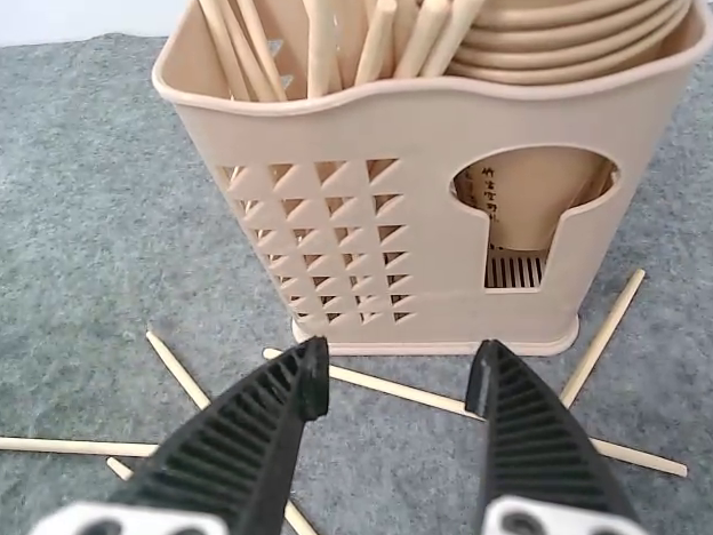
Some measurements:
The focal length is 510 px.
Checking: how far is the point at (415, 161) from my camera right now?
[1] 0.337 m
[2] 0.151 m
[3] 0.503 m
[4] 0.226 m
2
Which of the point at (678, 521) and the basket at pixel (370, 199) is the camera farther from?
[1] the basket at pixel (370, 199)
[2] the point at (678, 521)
2
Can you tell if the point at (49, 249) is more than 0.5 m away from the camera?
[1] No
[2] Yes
1
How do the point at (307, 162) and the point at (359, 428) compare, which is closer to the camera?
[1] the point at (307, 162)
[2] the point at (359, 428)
1
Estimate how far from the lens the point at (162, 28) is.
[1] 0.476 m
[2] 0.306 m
1
